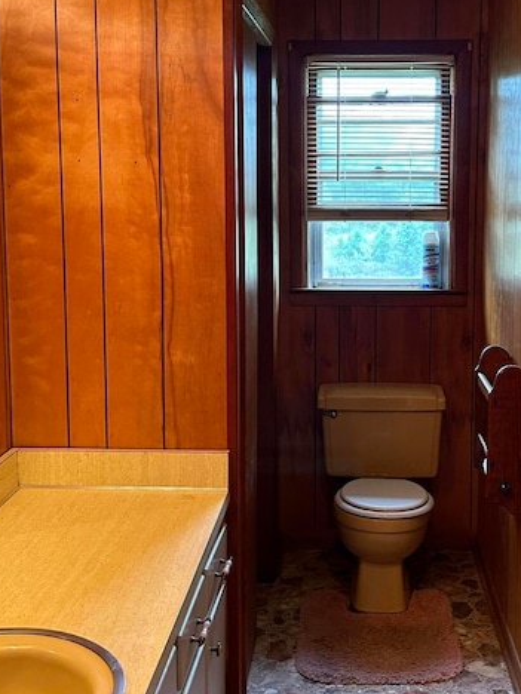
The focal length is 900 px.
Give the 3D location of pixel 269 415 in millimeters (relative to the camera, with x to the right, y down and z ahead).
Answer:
(39, 272, 3633)

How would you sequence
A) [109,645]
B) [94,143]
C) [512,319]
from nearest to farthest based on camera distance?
[109,645] → [94,143] → [512,319]

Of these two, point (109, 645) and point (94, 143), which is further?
point (94, 143)

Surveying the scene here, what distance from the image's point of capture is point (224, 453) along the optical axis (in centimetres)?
243

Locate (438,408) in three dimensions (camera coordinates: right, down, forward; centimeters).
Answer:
(72, 25, 363)

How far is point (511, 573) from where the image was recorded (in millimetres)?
3014

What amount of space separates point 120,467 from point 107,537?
36cm

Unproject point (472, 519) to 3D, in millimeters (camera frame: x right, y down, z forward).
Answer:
(922, 747, 3916)

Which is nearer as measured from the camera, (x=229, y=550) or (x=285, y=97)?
(x=229, y=550)

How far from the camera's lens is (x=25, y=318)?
7.97 ft

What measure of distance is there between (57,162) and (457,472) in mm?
2284

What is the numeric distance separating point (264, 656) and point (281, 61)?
88.9 inches

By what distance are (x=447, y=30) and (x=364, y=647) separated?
238 centimetres

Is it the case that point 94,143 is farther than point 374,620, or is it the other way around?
point 374,620

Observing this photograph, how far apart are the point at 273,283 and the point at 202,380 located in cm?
113

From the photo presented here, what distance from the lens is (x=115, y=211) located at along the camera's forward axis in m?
2.36

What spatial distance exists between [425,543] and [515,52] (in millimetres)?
2123

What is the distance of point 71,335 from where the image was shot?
2429 millimetres

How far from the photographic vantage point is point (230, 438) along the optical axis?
2.43 m

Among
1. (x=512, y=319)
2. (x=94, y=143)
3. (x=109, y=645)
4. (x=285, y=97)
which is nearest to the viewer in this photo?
(x=109, y=645)

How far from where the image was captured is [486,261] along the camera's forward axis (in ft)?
11.7

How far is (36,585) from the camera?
6.18 feet

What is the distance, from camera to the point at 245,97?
8.59 feet
